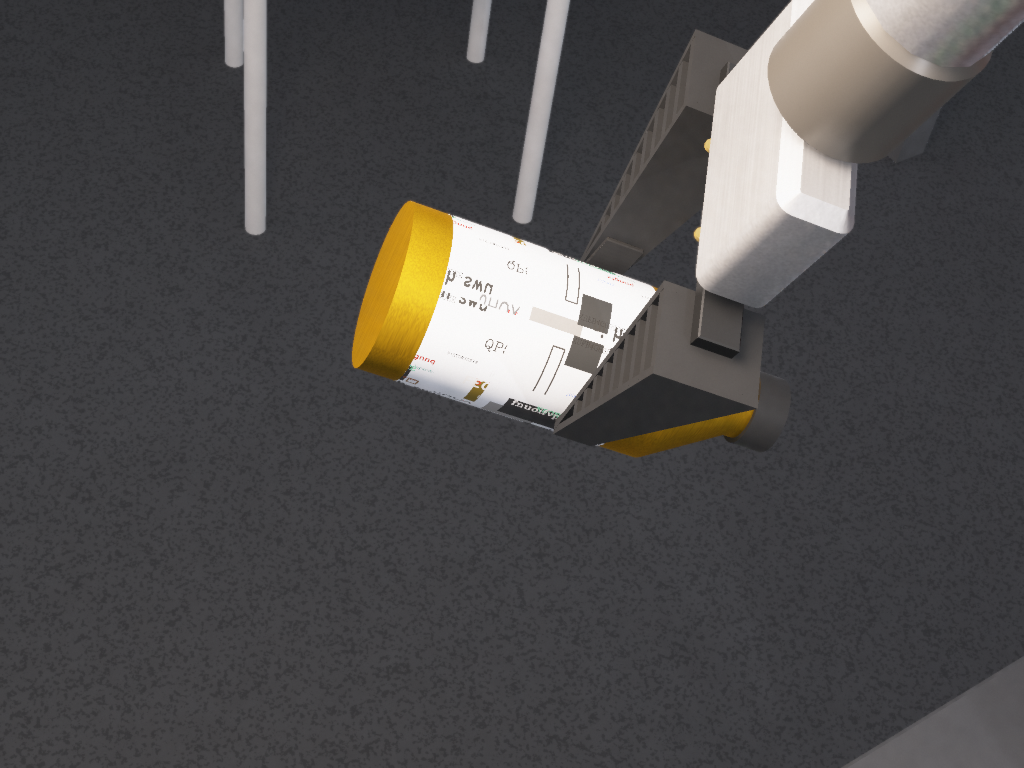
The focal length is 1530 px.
Which lies at a shorter distance from the camera: the surface at 1004,577 or the bottle @ 515,328? Reply in plain English.
Answer: That would be the bottle @ 515,328.
What's the depth of the surface at 829,32 in this frame? Reply in plain English.
Answer: 39.4 cm from the camera.
Say how far the surface at 829,32 is from the bottle @ 515,328. Reply in plain English.
Answer: About 17.7 cm.
The surface at 424,225 is how far from the camera? Reply in plain English.
Answer: Estimated at 53.4 cm.
distance camera the surface at 999,715
Reply in plain English.
Answer: Around 70.2 cm.
Range to the surface at 618,6? Reply in plain English.
Answer: It's roughly 259.9 cm from the lens.
